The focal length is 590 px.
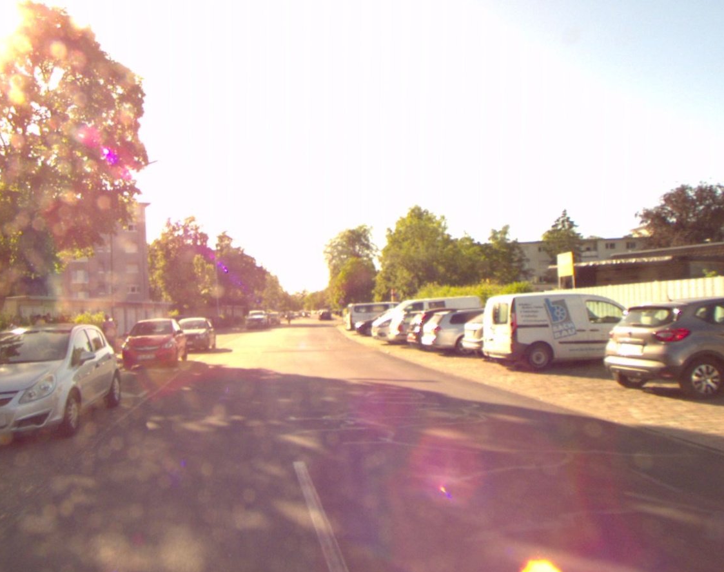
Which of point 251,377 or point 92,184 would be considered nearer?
point 251,377

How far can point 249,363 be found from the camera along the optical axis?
59.7ft

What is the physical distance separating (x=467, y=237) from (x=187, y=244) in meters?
38.6

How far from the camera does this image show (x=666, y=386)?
9781mm

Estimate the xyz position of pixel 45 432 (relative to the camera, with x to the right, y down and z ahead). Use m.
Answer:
(-3.82, 1.75, 6.48)

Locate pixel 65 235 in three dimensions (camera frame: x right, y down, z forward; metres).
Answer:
(-10.88, -1.86, 20.07)

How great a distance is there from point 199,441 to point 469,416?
409cm

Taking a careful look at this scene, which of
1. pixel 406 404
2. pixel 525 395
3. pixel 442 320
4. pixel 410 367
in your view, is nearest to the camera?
pixel 406 404

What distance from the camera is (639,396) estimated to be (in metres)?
11.1

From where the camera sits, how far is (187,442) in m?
7.37

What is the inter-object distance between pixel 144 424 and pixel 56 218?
1374 cm

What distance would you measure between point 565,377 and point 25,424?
11.2 m

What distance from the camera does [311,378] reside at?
14.2 metres

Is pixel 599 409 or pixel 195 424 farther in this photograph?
pixel 599 409

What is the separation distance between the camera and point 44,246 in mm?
19242

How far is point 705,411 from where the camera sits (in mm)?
9474

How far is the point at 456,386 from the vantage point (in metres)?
12.6

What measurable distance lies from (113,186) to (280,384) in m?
14.5

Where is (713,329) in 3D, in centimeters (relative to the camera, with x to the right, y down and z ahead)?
(526, 71, 997)

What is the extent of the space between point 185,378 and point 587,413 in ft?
31.4

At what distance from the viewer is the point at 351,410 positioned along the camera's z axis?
965cm

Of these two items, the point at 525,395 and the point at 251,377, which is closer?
the point at 525,395

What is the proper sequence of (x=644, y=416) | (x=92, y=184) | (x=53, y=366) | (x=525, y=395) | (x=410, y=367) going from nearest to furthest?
(x=53, y=366), (x=644, y=416), (x=525, y=395), (x=410, y=367), (x=92, y=184)
